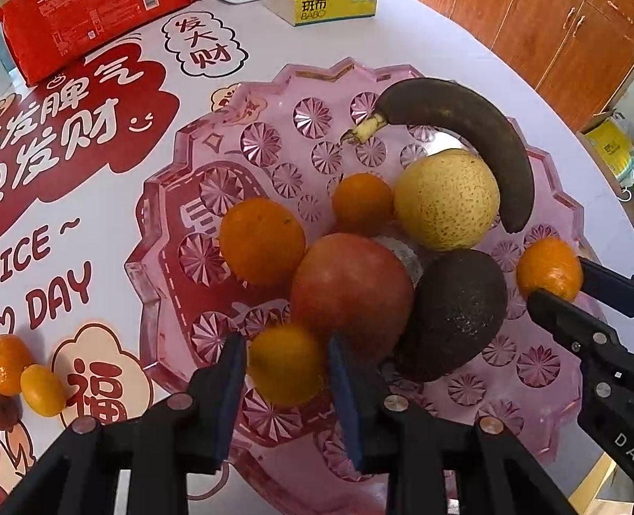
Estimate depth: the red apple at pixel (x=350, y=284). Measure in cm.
About 14.0cm.
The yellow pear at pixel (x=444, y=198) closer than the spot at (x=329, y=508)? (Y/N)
N.
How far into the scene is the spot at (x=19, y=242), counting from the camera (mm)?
About 193mm.
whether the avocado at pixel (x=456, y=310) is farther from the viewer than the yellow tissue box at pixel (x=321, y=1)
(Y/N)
N.
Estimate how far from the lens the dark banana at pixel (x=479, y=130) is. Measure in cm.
About 18.3cm.
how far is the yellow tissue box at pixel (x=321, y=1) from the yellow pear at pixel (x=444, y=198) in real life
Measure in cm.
About 33.9cm.
